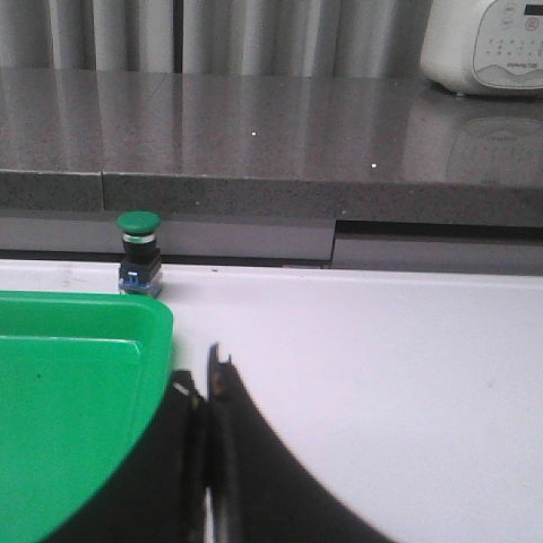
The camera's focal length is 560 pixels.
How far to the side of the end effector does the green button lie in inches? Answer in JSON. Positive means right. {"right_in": -2}
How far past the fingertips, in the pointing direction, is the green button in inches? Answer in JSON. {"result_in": 14}
